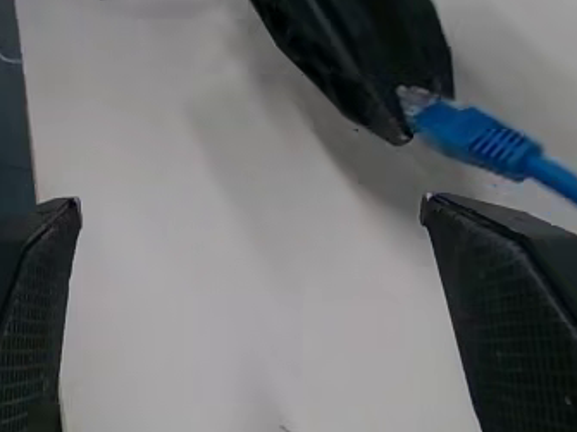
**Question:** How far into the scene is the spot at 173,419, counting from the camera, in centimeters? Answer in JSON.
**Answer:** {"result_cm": 18.9}

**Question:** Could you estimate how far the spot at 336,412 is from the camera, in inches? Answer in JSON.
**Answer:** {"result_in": 7.3}

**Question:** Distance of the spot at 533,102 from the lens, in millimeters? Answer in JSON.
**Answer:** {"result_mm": 235}

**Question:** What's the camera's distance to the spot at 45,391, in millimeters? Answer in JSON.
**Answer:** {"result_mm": 77}

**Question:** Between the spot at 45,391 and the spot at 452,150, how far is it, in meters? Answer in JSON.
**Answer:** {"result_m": 0.107}

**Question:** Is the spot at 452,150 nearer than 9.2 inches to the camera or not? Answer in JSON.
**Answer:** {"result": true}

